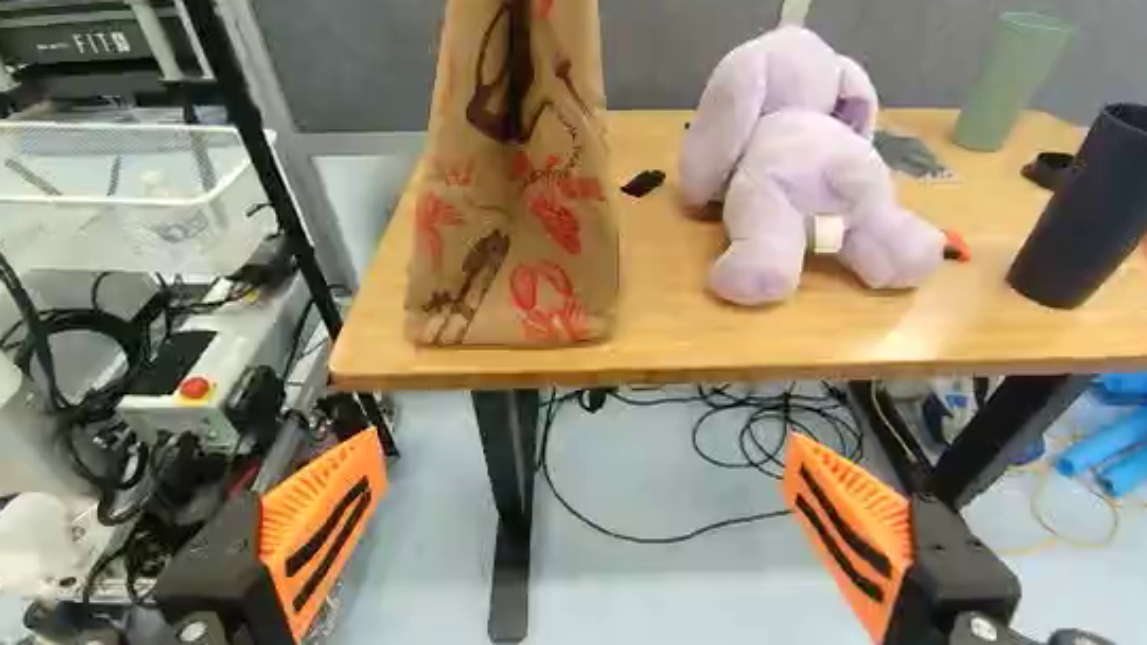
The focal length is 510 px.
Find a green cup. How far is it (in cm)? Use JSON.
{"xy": [1027, 45], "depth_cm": 66.9}
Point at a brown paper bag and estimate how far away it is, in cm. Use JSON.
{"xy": [514, 268], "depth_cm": 39.2}
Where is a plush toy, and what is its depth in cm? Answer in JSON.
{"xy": [779, 147], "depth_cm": 47.5}
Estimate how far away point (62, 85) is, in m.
2.37
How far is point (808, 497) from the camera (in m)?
0.17
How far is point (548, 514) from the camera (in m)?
1.07
